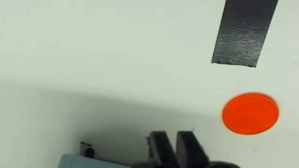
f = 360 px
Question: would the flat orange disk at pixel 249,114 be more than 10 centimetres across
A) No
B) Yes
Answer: A

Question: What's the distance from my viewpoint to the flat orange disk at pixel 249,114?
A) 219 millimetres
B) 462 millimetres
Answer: B

